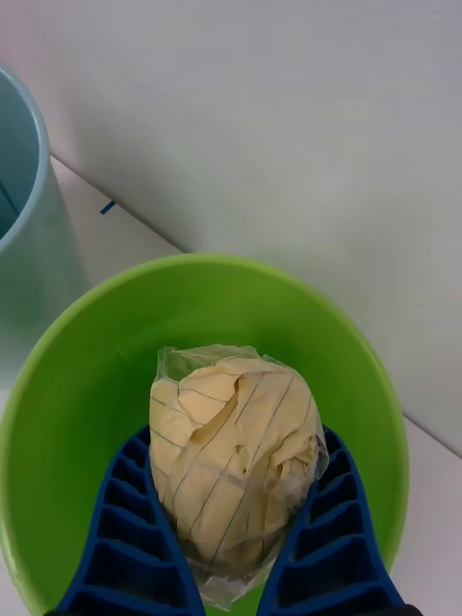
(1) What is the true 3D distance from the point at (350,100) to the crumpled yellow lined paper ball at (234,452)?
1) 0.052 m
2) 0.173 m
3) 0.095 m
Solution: 2
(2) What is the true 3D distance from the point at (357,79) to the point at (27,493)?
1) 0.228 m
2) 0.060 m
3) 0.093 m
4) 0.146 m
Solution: 1
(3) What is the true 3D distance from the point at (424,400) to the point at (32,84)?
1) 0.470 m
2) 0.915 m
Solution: 1
